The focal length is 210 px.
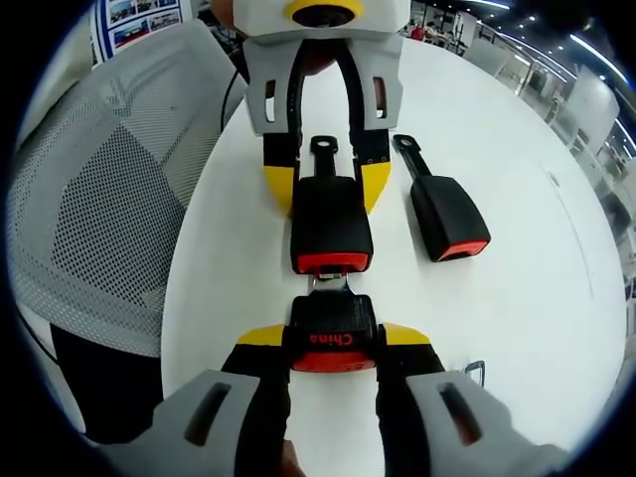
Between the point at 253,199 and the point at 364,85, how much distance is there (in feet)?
0.42

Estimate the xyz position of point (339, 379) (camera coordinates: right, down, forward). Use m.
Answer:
(0.010, 0.089, 0.110)

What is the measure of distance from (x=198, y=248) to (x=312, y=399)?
0.14 meters

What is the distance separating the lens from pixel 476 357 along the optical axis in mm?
111

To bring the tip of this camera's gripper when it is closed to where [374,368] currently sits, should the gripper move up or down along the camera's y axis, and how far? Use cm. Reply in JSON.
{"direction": "down", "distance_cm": 2.2}

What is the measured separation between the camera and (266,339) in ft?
0.29

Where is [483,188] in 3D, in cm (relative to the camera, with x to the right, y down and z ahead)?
(19.5, -6.0, 19.8)

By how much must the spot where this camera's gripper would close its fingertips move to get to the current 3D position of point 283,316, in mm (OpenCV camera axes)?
(-30, -10, 4)

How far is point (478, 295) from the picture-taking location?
0.14m

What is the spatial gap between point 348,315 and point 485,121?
445 millimetres

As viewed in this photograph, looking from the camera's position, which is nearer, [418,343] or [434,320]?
[418,343]

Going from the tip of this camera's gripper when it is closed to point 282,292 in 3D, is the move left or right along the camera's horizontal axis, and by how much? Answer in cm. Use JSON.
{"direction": "left", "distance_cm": 3.2}

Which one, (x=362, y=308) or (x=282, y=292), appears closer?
(x=362, y=308)

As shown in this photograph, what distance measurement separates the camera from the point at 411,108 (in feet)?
0.89

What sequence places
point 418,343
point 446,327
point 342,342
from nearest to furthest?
point 418,343 → point 342,342 → point 446,327

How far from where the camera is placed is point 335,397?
104 mm

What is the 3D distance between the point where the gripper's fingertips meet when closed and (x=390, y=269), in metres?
0.06

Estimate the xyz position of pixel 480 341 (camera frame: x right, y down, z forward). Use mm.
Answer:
(125, 82, 117)

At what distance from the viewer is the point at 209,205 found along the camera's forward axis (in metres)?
0.17

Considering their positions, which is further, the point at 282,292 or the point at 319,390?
the point at 282,292

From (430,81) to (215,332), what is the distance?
589 millimetres

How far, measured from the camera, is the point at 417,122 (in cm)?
25.0

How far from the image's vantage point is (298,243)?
0.409 ft

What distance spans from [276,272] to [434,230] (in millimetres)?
119

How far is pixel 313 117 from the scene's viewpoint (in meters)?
0.24

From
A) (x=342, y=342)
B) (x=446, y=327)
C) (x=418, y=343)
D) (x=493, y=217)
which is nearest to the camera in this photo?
(x=418, y=343)
